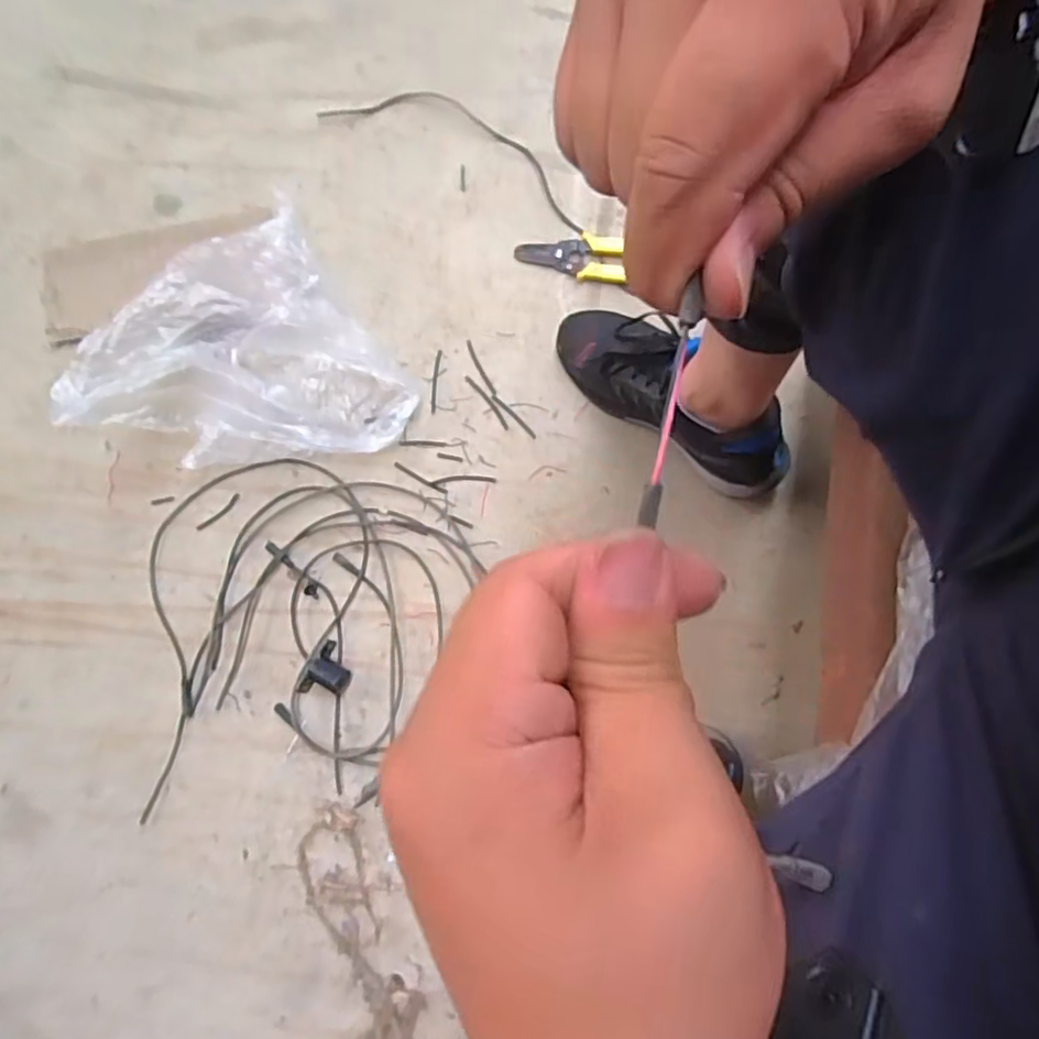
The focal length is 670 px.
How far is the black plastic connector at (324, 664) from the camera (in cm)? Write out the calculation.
Endpoints: (332, 640), (333, 695)
True size ≈ 5.8 cm
Size in the image = √((333 - 332)² + (695 - 640)²) = 55 px
Distance from the camera = focal length × true size / size in the image = 670 × 5.8 / 55 = 70.7 cm
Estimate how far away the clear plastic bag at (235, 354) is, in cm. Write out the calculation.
Endpoints: (50, 395), (420, 395)
True size ≈ 38.9 cm
Size in the image = 420 - 50 = 370 px
Distance from the camera = focal length × true size / size in the image = 670 × 38.9 / 370 = 70.4 cm
